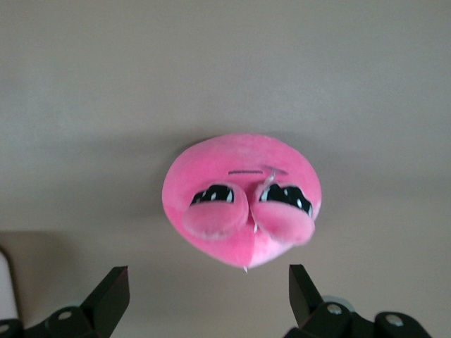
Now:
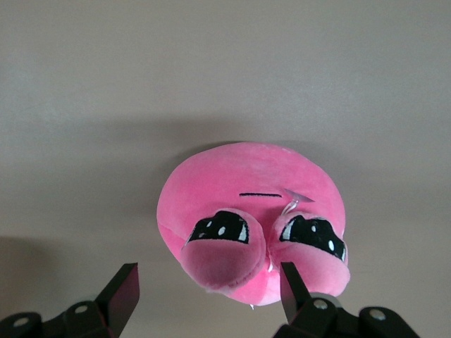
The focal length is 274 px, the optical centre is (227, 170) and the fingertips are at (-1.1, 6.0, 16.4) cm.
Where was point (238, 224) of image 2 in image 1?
[226, 191]
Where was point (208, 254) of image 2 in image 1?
[203, 212]
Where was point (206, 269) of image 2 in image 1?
[201, 221]
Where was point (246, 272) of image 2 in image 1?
[232, 222]
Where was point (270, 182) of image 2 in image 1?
[253, 162]
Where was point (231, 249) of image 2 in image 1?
[220, 207]
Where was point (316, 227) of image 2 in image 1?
[287, 191]
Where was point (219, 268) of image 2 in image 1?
[211, 220]
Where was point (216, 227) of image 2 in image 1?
[209, 194]
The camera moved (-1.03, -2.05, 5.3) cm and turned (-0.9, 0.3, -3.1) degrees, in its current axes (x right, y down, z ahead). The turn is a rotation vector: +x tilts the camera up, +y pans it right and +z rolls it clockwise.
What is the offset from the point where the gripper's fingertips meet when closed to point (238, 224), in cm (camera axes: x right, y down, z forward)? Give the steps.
In image 1: (226, 191)
Lens distortion: small
Without the rotation = (226, 191) rotated by (0.9, -0.3, 3.1) degrees = (224, 187)
Parallax in y = 187 - 224 = -37 px
Pixels from centre = 187 - 170 = 17 px
Depth = (focal length * move down - pixels from centre * move ahead) / parallax = (274 * (-2.05) - 17 * 5.3) / (-37) = (-561.7 - 90.1) / (-37) = -651.8 / (-37) = 17.6 cm
Right of the camera = (x - centre x) * depth / focal length = (238 - 227) * 17.6 / 274 = 0.7 cm
Down from the camera = (y - centre y) * depth / focal length = (224 - 170) * 17.6 / 274 = 3.5 cm
Offset = (right, down, depth) - fingertips = (0.7, 3.5, 17.6) - (-1.1, 6.0, 16.4) = (1.8, -2.5, 1.2) cm
Would the fingertips close on that exact spot? no
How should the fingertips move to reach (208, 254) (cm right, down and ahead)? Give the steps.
In image 1: (203, 212)
Lens distortion: small
Without the rotation = (203, 212) rotated by (0.9, -0.3, 3.1) degrees = (199, 206)
Parallax in y = 206 - 254 = -48 px
Pixels from centre = 206 - 170 = 36 px
Depth = (focal length * move down - pixels from centre * move ahead) / parallax = (274 * (-2.05) - 36 * 5.3) / (-48) = (-561.7 - 190.8) / (-48) = -752.5 / (-48) = 15.7 cm
Right of the camera = (x - centre x) * depth / focal length = (208 - 227) * 15.7 / 274 = -1.1 cm
Down from the camera = (y - centre y) * depth / focal length = (254 - 170) * 15.7 / 274 = 4.8 cm
Offset = (right, down, depth) - fingertips = (-1.1, 4.8, 15.7) - (-1.1, 6.0, 16.4) = (0.0, -1.2, -0.7) cm
Would the fingertips close on that exact spot? maybe
